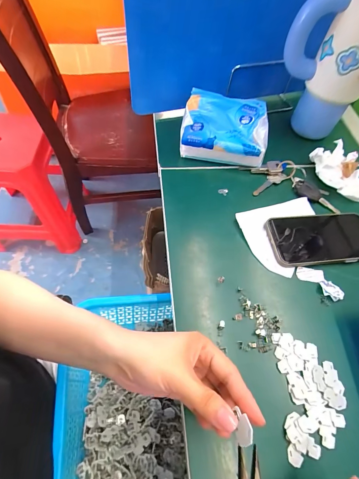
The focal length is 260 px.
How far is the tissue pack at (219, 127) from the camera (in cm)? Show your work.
Opposite edges: (182, 121), (268, 134)
Actual size ≈ 14.5 cm
Apparent size = sqrt((268 - 182)^2 + (134 - 121)^2) = 87 px
Depth = focal length * actual size / apparent size = 260 * 14.5 / 87 = 43.3 cm
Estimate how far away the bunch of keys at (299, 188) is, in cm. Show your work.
Opposite edges: (252, 192), (340, 212)
Actual size ≈ 15.0 cm
Apparent size = sqrt((340 - 252)^2 + (212 - 192)^2) = 90 px
Depth = focal length * actual size / apparent size = 260 * 15.0 / 90 = 43.3 cm
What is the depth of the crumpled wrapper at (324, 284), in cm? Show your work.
Opposite edges: (297, 267), (343, 297)
Actual size ≈ 7.5 cm
Apparent size = sqrt((343 - 297)^2 + (297 - 267)^2) = 55 px
Depth = focal length * actual size / apparent size = 260 * 7.5 / 55 = 35.5 cm
